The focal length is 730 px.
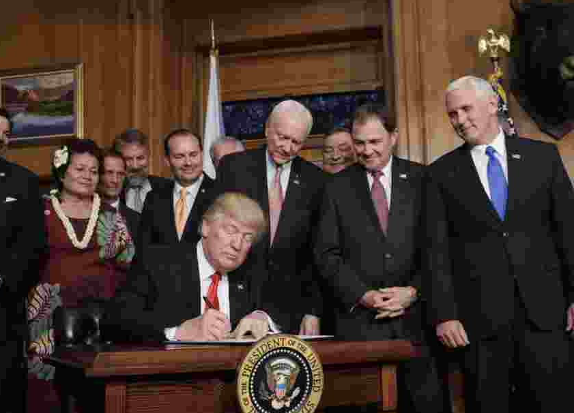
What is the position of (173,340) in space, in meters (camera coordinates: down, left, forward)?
(0.39, 0.33, 2.12)

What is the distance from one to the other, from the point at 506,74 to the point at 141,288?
10.8 ft

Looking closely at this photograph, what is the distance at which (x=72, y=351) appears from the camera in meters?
1.81

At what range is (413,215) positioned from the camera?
2.98 meters

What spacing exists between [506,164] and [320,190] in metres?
0.79

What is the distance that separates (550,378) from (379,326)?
63cm

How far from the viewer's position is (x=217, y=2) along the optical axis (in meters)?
5.84

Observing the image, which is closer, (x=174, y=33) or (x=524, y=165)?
(x=524, y=165)

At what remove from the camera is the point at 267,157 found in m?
3.22

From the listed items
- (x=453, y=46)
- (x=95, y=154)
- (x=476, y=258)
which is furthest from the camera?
(x=453, y=46)

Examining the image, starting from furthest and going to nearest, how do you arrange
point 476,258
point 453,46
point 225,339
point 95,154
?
point 453,46 → point 95,154 → point 476,258 → point 225,339

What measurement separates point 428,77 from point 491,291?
2592 mm

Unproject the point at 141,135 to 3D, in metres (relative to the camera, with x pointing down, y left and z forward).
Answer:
(-0.41, 0.83, 4.20)

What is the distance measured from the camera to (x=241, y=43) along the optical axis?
5.82 meters

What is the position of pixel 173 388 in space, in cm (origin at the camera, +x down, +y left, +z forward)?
(43, 27, 171)

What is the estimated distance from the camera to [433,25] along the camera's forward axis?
5.04 m

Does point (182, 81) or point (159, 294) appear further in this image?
point (182, 81)

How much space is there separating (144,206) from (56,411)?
1.07 meters

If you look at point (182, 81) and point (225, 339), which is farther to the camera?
point (182, 81)

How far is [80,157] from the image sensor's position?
3.37 m

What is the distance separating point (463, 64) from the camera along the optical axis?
4.97 m

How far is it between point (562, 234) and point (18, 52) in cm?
457

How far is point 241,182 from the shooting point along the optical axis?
3.17 meters
